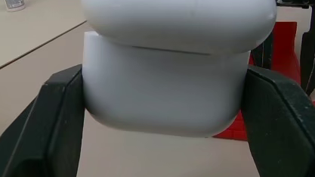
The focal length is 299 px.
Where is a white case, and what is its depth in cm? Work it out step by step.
Pixel: (172, 56)
Edge pixels: (84, 41), (247, 59)
Apparent size = √((247 − 84)² + (59 − 41)²) = 164 px
Actual size ≈ 4.8 cm
Depth = focal length × actual size / apparent size = 299 × 4.8 / 164 = 8.8 cm
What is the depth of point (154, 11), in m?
0.070
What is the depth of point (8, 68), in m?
0.348
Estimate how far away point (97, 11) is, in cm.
7.1
